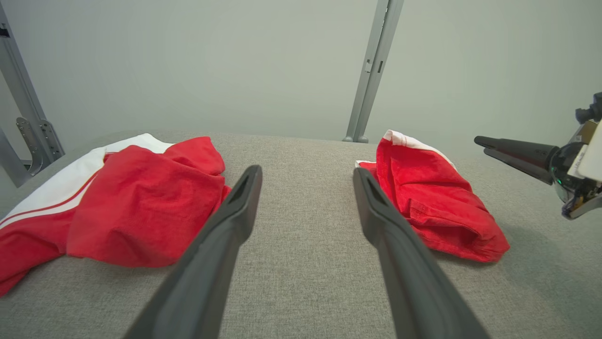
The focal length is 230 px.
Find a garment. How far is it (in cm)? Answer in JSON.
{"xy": [427, 189], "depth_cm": 26.1}
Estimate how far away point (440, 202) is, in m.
0.247
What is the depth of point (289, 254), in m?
0.221
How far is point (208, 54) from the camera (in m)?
0.546
